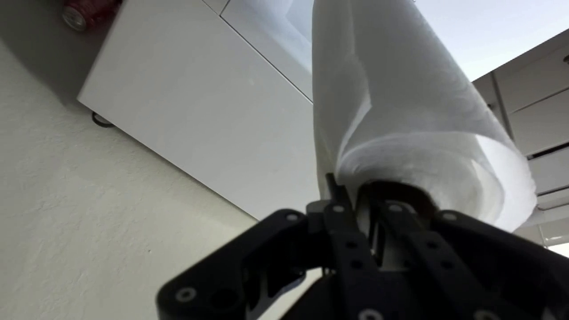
please estimate depth for the spot at pixel column 70, row 114
Roughly is fine. Use a full sentence.
=> The camera sees the spot at pixel column 70, row 114 at a depth of 65 cm.
Give me the direct distance from the spot at pixel column 409, row 269 to the spot at pixel column 550, row 234. Roughly is fine. Use a full sentence.
=> The distance separating the spot at pixel column 409, row 269 and the spot at pixel column 550, row 234 is roughly 119 cm.
between the spot at pixel column 227, row 178 and the spot at pixel column 181, row 46 which is further from camera
Use a full sentence.
=> Checking the spot at pixel column 227, row 178 against the spot at pixel column 181, row 46, the farther from the camera turns out to be the spot at pixel column 227, row 178.
Is it the spot at pixel column 545, row 128 or the spot at pixel column 476, row 281 that's closer to the camera? Use a full sentence.
=> Of the spot at pixel column 545, row 128 and the spot at pixel column 476, row 281, the one in front from the camera's view is the spot at pixel column 476, row 281.
